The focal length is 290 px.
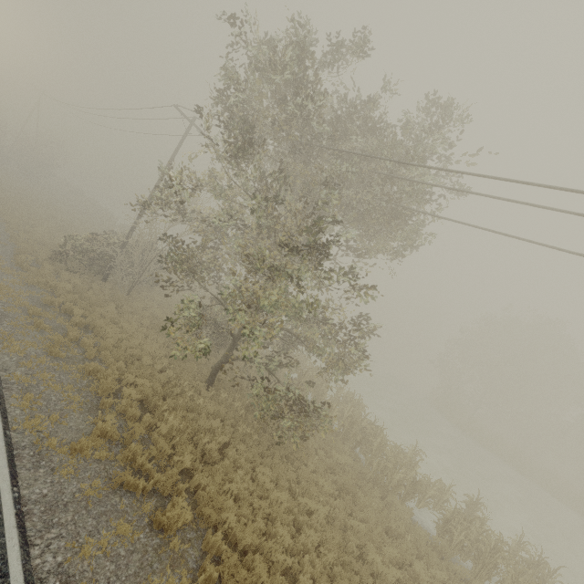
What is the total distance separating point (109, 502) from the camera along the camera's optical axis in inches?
266

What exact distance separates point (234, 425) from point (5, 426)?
7.09 metres

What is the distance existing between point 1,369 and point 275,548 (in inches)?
368

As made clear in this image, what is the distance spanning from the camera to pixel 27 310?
11969 millimetres

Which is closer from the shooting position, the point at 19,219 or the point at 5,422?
the point at 5,422

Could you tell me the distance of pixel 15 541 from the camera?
17.0 ft

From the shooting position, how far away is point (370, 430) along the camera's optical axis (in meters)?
15.6

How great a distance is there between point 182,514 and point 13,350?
7803 millimetres

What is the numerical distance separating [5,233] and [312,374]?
21808 millimetres

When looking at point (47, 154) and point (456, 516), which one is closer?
point (456, 516)

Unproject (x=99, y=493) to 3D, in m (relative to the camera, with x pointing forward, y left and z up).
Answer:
(6.83, 4.51, -4.71)

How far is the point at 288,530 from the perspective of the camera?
863cm

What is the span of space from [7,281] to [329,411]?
1676cm

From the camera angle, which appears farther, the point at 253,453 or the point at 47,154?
the point at 47,154

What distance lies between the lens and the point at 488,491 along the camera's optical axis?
20.5 meters

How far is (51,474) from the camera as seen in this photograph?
670 cm

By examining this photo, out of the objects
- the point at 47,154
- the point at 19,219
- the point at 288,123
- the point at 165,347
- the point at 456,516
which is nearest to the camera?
the point at 288,123

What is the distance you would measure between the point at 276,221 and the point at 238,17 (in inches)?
220

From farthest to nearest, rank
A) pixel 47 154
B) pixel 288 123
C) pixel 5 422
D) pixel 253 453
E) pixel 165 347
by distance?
pixel 47 154, pixel 165 347, pixel 253 453, pixel 288 123, pixel 5 422

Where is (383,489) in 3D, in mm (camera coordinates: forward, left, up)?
(12508, -3928, -8462)

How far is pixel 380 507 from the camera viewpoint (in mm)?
11562

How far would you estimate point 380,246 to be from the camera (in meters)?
11.5
